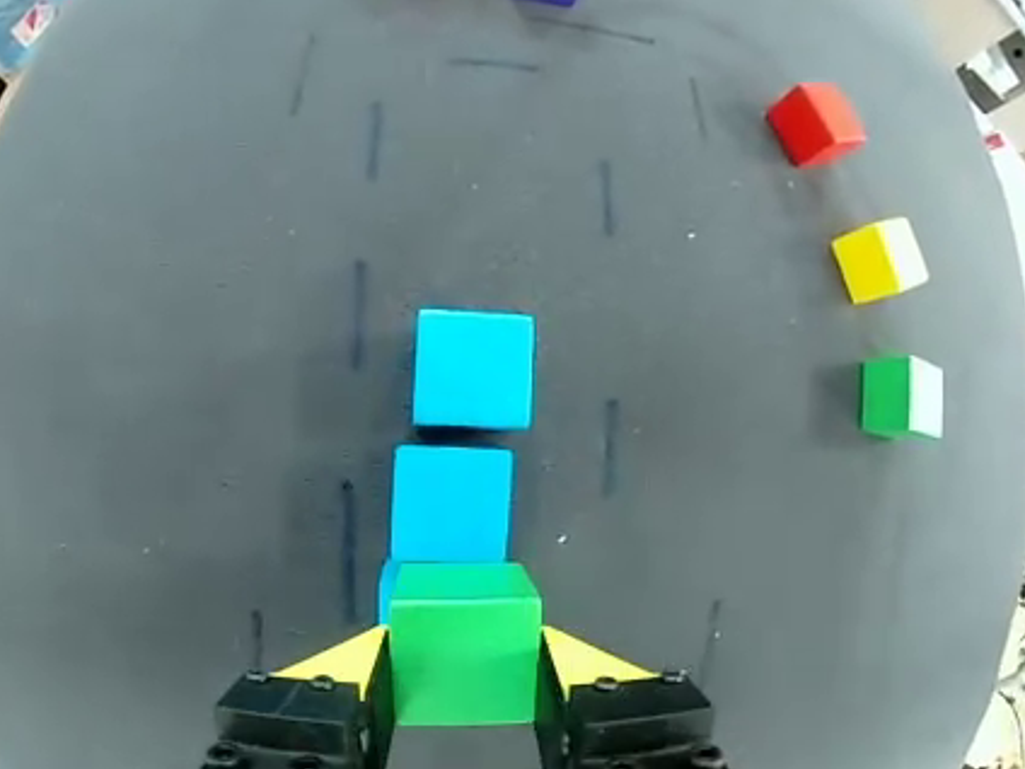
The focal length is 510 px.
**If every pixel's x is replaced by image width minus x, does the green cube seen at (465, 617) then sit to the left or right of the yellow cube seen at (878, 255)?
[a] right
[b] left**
a

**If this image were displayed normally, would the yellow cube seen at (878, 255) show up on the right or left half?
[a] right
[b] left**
a

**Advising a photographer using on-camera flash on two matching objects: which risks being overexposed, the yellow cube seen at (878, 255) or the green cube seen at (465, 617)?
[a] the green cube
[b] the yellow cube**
a

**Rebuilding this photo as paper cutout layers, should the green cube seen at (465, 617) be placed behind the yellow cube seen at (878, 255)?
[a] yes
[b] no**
b

